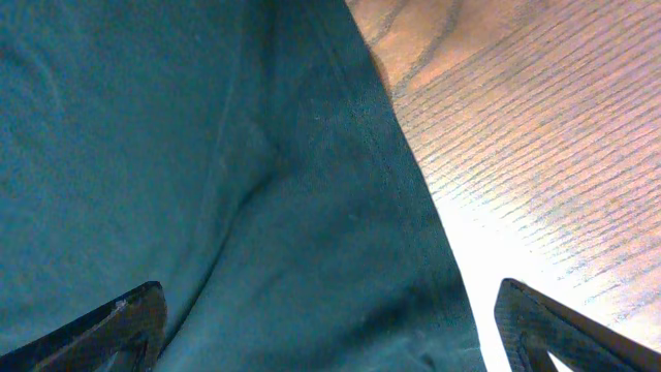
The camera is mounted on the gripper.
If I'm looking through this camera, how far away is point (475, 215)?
Approximately 0.176 m

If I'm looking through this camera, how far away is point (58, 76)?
Approximately 0.203 m

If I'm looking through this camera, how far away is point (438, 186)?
Approximately 0.176 m

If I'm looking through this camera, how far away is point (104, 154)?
Approximately 0.215 m

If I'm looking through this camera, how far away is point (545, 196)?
Approximately 0.166 m

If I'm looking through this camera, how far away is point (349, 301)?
Approximately 0.206 m

